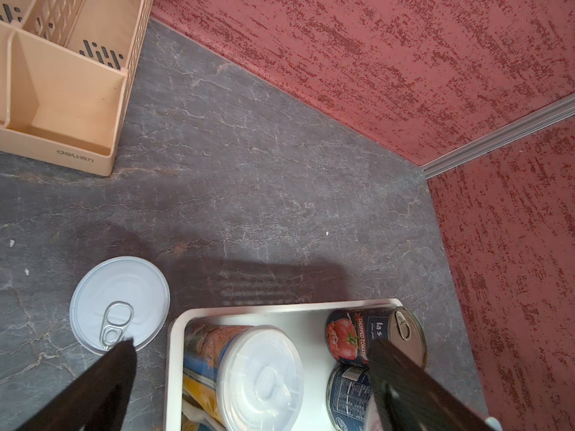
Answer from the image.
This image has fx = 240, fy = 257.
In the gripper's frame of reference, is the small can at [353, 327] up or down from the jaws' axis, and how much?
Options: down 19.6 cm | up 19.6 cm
down 19.6 cm

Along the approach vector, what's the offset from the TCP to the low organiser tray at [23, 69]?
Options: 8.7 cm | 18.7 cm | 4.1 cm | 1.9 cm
18.7 cm

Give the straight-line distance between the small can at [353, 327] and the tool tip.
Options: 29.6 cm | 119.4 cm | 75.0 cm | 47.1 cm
29.6 cm

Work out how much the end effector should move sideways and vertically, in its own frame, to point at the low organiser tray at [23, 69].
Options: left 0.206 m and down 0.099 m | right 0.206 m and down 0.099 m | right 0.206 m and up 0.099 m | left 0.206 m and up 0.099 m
left 0.206 m and up 0.099 m

